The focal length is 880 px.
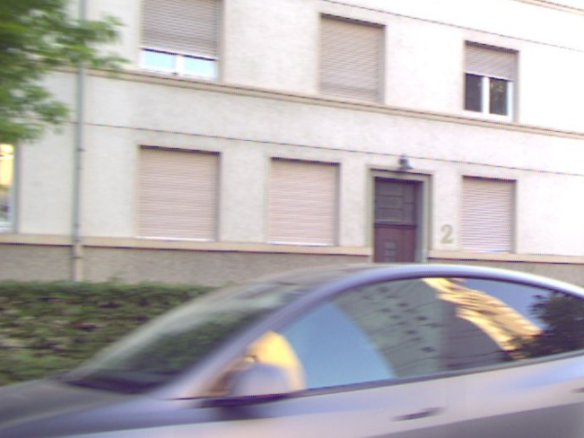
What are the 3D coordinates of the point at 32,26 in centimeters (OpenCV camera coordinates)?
(-240, -172, 870)

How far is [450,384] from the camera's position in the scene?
3.81 metres

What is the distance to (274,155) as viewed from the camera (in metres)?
18.4

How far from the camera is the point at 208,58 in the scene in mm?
17918

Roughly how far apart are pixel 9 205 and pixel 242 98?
4818mm

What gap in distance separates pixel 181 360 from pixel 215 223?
46.3 feet

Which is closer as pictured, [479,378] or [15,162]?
[479,378]

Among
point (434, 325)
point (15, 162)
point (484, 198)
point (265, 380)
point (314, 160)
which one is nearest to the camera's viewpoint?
point (265, 380)

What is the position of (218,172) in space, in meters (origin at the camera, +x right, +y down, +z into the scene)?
(-1.40, -0.86, 17.64)

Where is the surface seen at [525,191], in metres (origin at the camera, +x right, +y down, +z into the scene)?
(5.66, -0.64, 20.92)

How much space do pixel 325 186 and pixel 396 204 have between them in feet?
8.25

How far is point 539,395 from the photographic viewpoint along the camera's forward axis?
13.1 feet

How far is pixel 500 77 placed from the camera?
2145 cm

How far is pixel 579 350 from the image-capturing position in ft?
14.2

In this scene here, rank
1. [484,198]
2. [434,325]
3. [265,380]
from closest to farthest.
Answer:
[265,380], [434,325], [484,198]

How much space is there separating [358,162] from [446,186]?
235cm

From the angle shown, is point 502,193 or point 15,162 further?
point 502,193

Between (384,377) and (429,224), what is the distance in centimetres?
1616

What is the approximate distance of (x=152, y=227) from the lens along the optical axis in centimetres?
1721

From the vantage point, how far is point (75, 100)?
54.1ft

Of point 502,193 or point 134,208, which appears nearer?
point 134,208

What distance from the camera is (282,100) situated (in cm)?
1826

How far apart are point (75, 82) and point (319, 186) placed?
5287 millimetres
